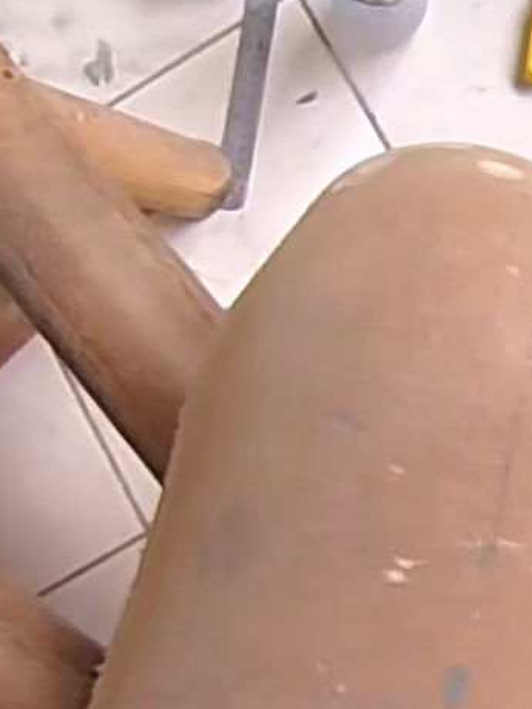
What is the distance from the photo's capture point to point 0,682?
0.372 meters

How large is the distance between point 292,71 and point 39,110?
1.086 ft

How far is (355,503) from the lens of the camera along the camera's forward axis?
269 mm

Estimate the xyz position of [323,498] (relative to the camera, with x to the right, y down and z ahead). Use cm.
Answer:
(1.5, 3.6, 27.2)

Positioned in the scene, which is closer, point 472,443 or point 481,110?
point 472,443

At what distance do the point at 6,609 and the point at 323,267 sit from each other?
0.571 ft

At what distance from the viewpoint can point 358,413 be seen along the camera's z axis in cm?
27.3

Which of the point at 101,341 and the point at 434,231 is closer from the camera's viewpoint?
the point at 434,231

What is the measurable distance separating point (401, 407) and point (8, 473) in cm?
62.9

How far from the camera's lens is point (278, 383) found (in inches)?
11.27

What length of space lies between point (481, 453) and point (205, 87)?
60.5 centimetres

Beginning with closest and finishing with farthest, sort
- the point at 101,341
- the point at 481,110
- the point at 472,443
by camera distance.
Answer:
1. the point at 472,443
2. the point at 101,341
3. the point at 481,110

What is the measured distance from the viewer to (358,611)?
0.269 m

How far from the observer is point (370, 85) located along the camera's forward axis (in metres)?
0.778

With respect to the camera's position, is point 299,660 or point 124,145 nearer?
point 299,660

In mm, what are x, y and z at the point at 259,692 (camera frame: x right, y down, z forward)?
(-1, 86, 281)

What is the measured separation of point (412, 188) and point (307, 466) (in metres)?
0.081

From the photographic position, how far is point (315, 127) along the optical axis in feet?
2.583

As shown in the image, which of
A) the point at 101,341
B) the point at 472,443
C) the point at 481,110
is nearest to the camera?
the point at 472,443

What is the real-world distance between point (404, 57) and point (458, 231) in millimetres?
532

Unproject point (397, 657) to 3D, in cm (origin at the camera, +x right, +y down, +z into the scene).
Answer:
(3.3, 7.5, 27.2)

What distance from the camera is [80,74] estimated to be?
2.721ft

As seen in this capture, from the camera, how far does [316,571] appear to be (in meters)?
0.270
